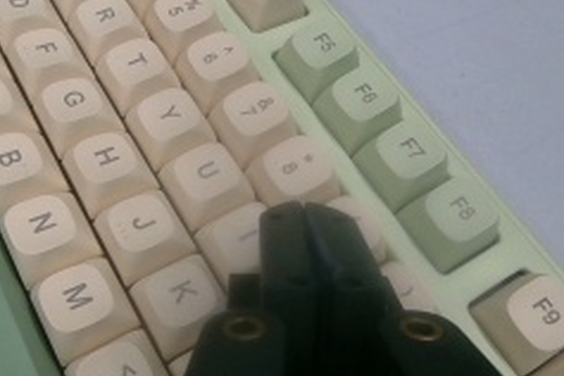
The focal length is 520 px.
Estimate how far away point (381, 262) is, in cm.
11.5
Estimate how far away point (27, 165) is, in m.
0.12
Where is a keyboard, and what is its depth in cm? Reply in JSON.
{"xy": [70, 103], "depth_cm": 12.5}
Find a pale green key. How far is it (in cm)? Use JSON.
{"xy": [448, 220], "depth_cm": 11.8}
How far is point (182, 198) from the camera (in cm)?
12.0
